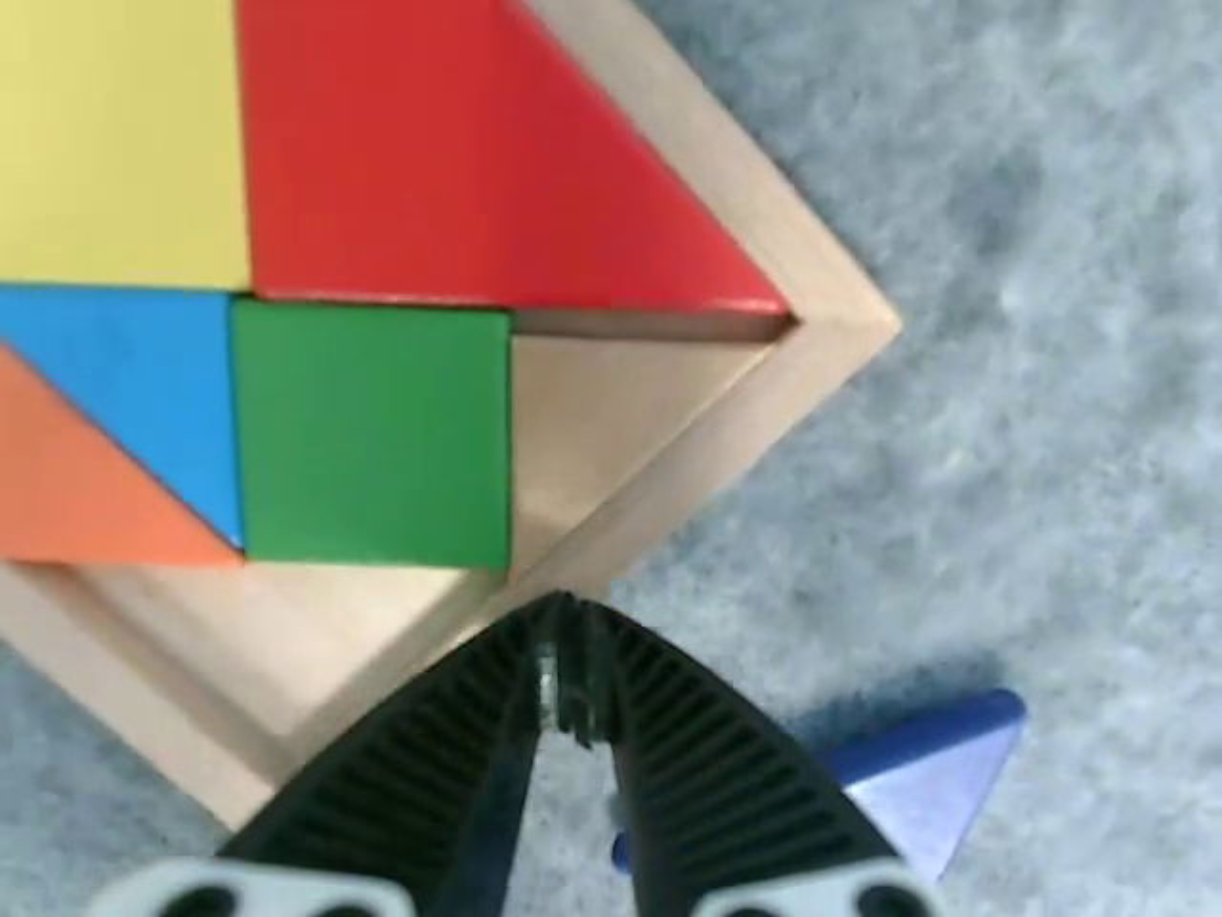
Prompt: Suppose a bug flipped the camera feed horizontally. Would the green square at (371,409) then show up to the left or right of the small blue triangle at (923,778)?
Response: Right.

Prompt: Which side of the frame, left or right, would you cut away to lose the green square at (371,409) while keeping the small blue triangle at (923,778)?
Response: Left.

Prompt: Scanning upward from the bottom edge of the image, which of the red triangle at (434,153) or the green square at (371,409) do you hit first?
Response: The green square.

